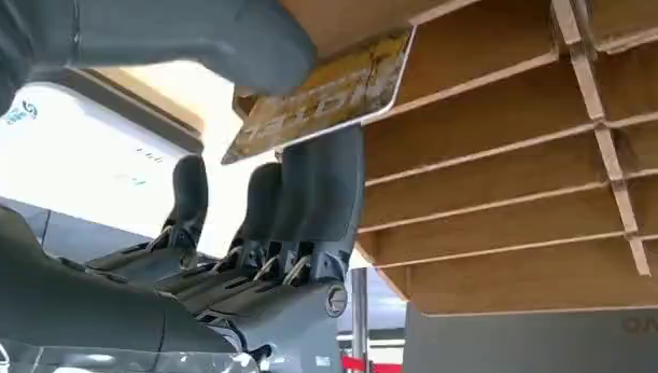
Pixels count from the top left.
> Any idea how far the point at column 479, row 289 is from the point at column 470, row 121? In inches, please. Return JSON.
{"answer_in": 3.4}
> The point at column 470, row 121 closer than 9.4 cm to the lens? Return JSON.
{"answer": false}
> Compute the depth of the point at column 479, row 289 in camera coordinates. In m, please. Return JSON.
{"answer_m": 0.206}
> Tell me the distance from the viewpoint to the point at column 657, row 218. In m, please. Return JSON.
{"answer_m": 0.156}
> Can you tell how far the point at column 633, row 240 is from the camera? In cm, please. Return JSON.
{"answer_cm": 16.0}
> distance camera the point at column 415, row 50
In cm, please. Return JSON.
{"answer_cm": 15.2}
